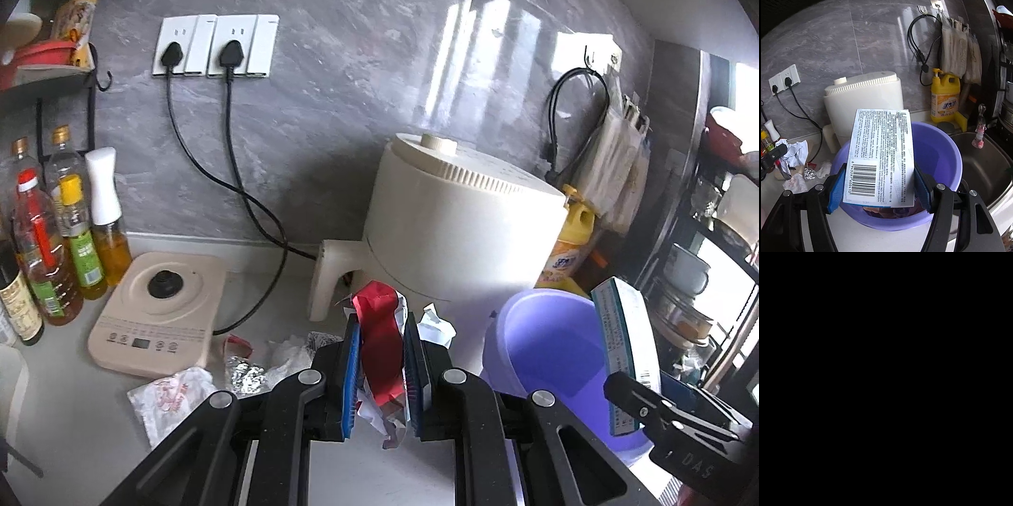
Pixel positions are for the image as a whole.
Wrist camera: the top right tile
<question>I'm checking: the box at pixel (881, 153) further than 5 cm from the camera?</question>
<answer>yes</answer>
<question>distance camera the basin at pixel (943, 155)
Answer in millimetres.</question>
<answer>~184 mm</answer>
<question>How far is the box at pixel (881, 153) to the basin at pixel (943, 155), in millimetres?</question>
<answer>~128 mm</answer>
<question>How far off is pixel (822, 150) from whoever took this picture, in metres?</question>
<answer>~0.454 m</answer>
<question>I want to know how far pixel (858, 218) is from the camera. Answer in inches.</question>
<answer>~3.6 in</answer>
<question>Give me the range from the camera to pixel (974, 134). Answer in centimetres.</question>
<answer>~41.9 cm</answer>
